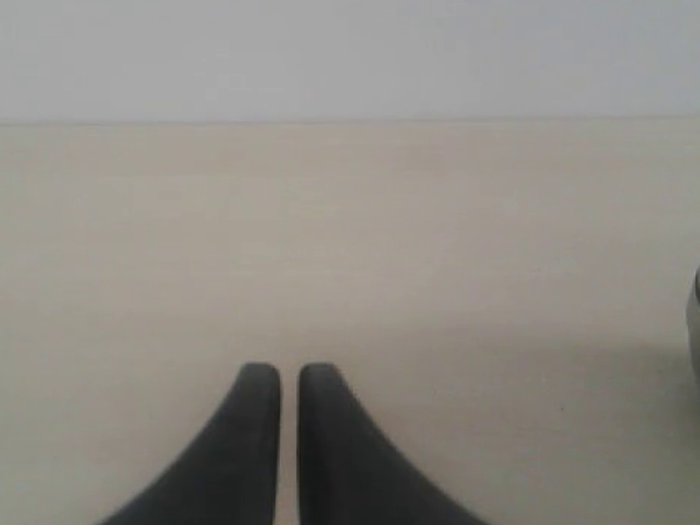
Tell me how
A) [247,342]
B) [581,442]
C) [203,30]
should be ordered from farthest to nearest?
[203,30]
[247,342]
[581,442]

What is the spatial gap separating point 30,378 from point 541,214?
360 mm

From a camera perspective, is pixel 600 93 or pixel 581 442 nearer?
pixel 581 442

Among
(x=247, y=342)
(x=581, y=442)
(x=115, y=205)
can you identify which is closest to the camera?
(x=581, y=442)

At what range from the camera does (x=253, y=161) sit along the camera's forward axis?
61.9 cm

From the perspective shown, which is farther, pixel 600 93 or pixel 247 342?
pixel 600 93

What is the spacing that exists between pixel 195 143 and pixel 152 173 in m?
0.066

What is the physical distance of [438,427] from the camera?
370 millimetres

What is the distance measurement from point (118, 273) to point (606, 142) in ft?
1.389

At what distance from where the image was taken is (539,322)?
438mm

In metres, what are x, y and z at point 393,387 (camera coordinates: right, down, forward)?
(0.023, 0.066, 0.393)

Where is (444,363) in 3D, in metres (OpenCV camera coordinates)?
(0.052, 0.055, 0.409)

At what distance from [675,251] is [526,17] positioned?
27.1cm

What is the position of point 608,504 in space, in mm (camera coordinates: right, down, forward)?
(112, 105, 335)

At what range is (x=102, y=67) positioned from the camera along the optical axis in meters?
0.659

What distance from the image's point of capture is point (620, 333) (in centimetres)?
43.0

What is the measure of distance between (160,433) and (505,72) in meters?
0.481

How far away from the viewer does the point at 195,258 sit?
1.622ft

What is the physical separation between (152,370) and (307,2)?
1.244ft

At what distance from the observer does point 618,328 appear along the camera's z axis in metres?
0.434

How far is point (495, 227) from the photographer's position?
0.526 meters

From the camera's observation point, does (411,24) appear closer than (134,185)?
No

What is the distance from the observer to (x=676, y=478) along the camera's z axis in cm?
34.7
